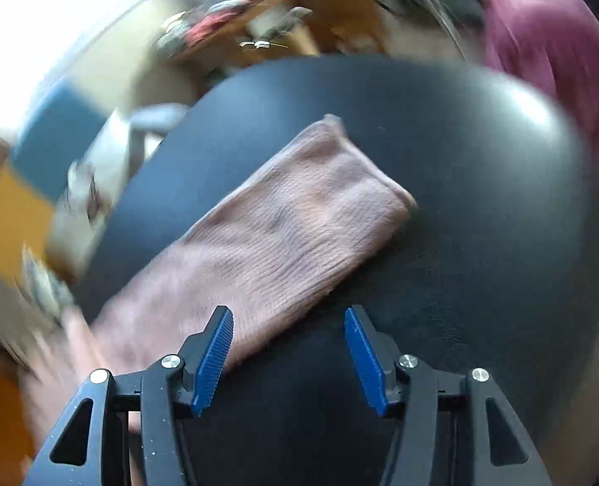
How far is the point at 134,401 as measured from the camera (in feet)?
0.193

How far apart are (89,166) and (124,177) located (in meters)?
0.150

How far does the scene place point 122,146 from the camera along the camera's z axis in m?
0.574

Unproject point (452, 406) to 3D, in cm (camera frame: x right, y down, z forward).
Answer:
(5.3, 5.5, 6.3)

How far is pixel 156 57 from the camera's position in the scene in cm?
75.6

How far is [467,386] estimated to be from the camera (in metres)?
0.061

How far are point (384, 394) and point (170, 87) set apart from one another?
3.983ft

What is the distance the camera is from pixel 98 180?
0.547 m

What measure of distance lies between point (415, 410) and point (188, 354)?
0.248 feet

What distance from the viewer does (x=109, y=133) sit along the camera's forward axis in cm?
57.6

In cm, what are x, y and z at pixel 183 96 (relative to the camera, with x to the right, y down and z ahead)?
(-49.8, -64.3, 91.0)

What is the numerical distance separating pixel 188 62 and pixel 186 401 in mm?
1255

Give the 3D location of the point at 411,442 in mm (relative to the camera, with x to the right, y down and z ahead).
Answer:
(28, 48, 44)

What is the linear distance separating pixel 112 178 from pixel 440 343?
772 mm

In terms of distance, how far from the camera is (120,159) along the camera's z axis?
568mm

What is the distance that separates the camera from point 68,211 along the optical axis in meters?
0.520

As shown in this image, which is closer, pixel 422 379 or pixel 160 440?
pixel 160 440

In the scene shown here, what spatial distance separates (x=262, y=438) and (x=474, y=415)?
12.8cm

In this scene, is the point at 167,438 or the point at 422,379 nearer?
the point at 167,438

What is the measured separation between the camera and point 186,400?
61 millimetres
